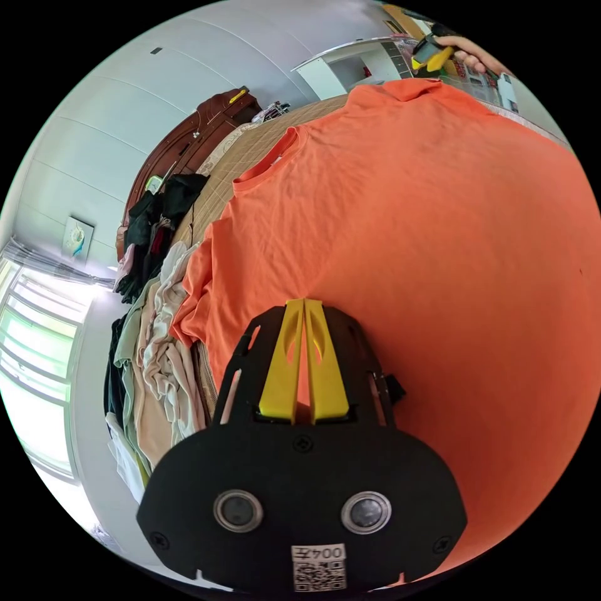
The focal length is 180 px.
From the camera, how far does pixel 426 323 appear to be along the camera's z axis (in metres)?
0.131

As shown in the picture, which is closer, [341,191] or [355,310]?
[355,310]

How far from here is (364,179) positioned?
21.5 centimetres

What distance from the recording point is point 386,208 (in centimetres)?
18.4

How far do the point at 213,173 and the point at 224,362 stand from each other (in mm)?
1700

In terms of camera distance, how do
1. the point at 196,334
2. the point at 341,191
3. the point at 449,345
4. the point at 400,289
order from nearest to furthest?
1. the point at 449,345
2. the point at 400,289
3. the point at 341,191
4. the point at 196,334

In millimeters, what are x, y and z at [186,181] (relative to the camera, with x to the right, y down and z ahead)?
(-1083, -1157, 1176)

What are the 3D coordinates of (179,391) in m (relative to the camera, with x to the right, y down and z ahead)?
(-0.265, 0.183, 0.297)

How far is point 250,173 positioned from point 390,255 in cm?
45.3

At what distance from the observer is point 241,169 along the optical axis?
615 mm

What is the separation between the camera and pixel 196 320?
30.3 cm

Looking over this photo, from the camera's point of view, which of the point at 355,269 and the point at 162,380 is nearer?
the point at 355,269

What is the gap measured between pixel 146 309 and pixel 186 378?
37.5 centimetres

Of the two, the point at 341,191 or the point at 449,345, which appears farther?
the point at 341,191

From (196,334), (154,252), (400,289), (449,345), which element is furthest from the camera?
(154,252)

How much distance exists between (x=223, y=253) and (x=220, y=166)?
4.655 ft

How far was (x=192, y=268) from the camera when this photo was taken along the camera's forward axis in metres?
0.360

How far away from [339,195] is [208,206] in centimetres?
77.1

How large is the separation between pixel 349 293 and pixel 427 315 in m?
0.081

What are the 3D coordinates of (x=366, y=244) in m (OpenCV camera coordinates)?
(0.073, -0.070, 0.187)

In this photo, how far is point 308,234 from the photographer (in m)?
0.241

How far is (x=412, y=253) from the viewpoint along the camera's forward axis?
15.5 cm

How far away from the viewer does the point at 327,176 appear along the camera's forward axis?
25.9 cm
